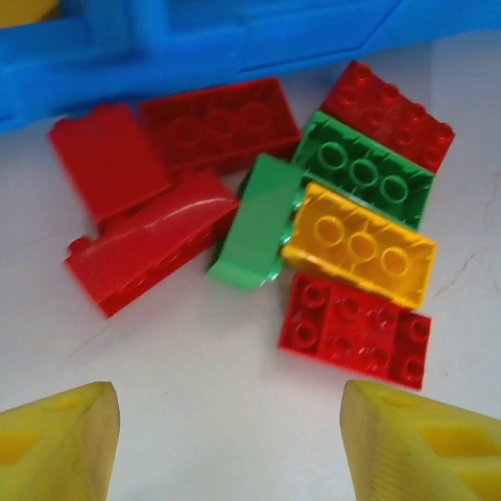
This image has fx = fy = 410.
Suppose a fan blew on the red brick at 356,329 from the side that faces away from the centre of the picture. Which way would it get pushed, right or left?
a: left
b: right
a
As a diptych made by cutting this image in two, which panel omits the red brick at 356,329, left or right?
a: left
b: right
a
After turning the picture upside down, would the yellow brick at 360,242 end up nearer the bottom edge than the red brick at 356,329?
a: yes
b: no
a
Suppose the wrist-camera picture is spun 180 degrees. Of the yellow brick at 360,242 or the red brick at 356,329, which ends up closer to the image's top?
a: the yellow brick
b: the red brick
b
